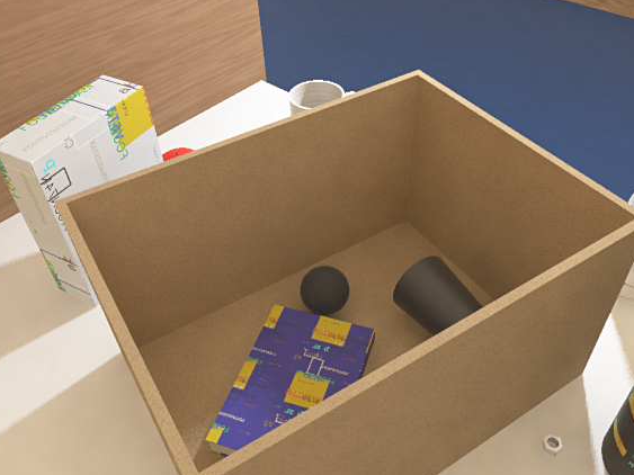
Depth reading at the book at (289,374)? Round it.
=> about 62 centimetres
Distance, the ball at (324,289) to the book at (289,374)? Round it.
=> about 10 centimetres
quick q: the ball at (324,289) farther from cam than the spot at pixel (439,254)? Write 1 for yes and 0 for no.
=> 0
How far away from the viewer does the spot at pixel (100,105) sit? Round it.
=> about 65 centimetres
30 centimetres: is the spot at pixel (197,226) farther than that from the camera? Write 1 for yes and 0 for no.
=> 1
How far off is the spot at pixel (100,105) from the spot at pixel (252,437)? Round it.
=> about 38 centimetres
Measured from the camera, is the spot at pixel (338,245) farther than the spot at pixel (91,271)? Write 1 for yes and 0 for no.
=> 1
